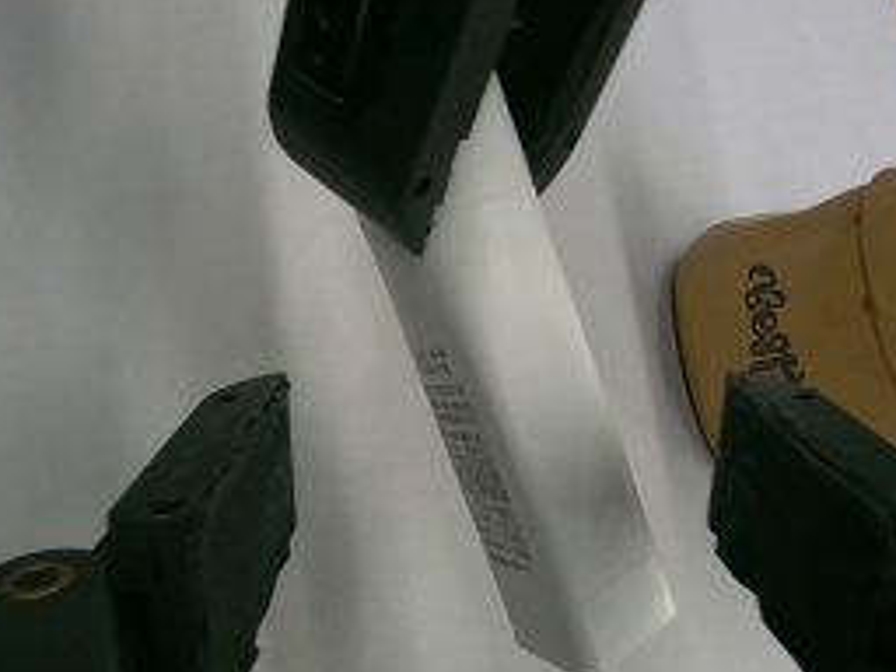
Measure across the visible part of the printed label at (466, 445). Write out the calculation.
Real size ≈ 3.4 cm
Edges: (429, 351), (516, 568)
Size in the image = √((516 − 429)² + (568 − 351)²) = 234 px
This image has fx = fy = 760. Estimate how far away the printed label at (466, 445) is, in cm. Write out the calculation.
Distance from the camera = focal length × real size ÷ size in the image = 760 × 3.4 ÷ 234 = 11.0 cm
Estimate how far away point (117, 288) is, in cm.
14.2
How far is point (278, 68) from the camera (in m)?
0.087
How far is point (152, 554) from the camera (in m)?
0.064
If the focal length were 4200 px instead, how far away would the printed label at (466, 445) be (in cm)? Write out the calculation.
Distance from the camera = focal length × real size ÷ size in the image = 4200 × 3.4 ÷ 234 = 61.0 cm
